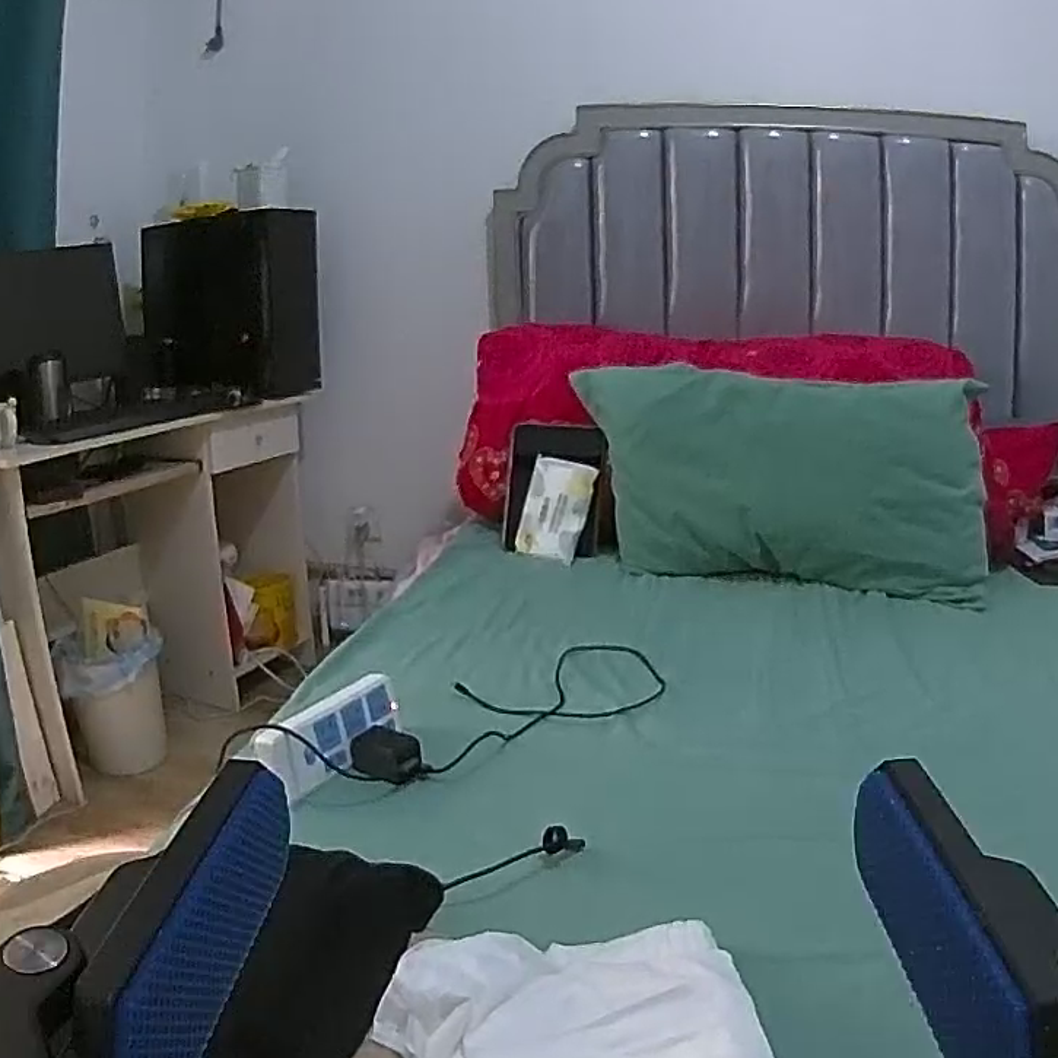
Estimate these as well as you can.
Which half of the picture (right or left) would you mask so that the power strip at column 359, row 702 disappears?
left
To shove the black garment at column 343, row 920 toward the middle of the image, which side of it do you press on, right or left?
left
